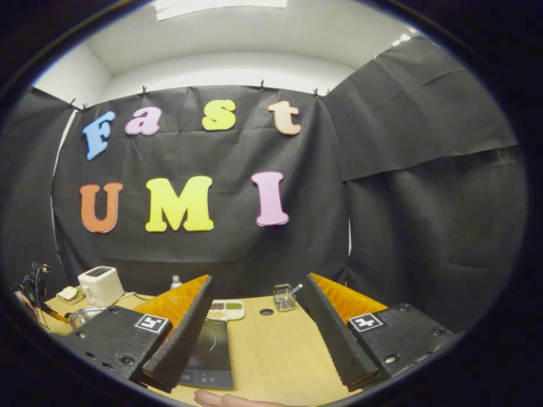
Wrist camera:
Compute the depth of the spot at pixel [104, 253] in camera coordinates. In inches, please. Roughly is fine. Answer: approximately 25 in
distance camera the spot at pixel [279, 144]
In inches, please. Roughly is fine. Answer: approximately 39 in
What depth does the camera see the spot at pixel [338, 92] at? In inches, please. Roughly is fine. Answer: approximately 37 in
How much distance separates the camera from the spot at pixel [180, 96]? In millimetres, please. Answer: approximately 878 mm
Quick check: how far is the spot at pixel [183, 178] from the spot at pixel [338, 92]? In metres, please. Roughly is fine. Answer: approximately 1.15 m
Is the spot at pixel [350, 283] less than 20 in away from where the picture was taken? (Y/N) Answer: N
